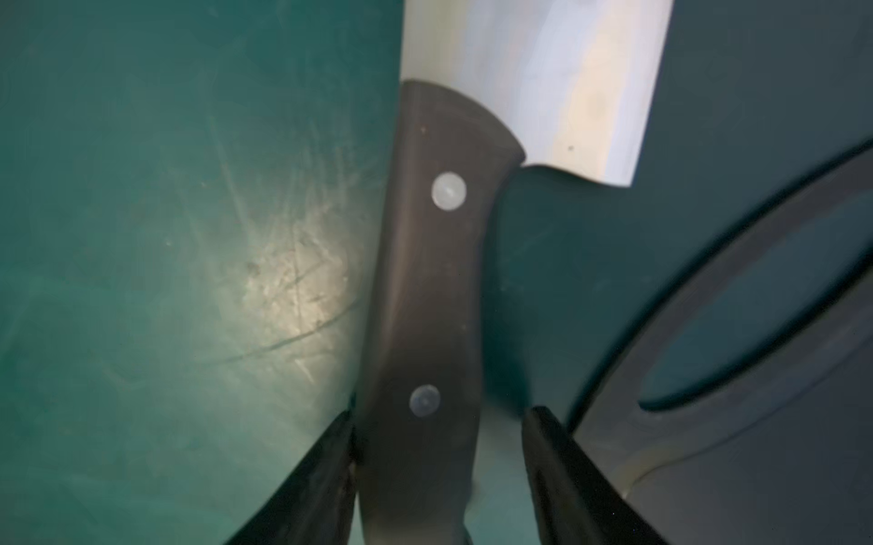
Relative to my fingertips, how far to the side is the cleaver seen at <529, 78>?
Right by 1.7 cm
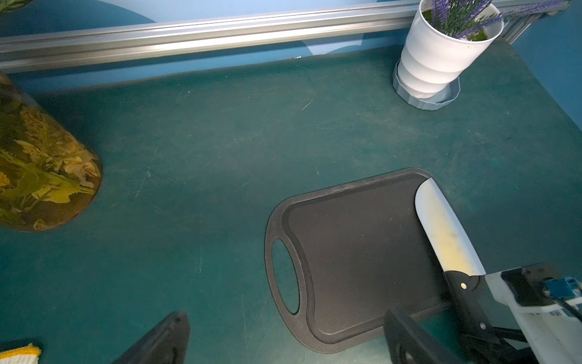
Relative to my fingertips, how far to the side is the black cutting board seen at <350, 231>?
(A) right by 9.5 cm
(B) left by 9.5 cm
A
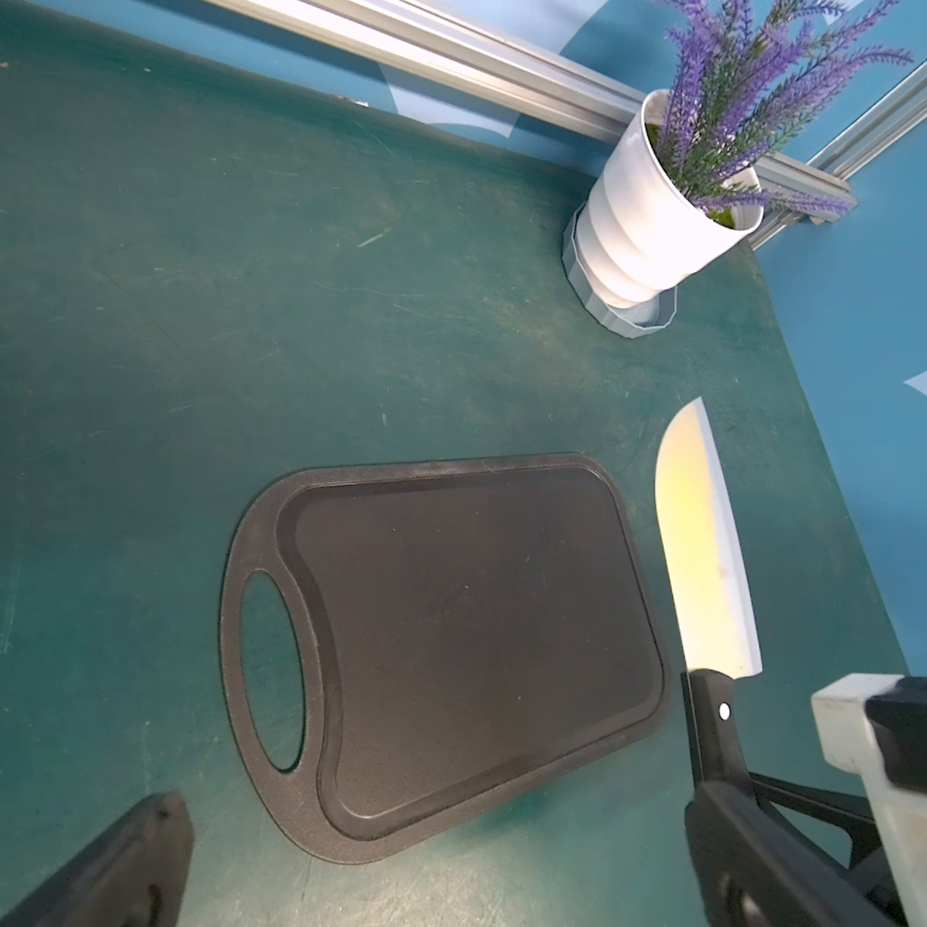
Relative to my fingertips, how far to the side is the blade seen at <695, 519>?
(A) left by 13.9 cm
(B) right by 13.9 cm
B
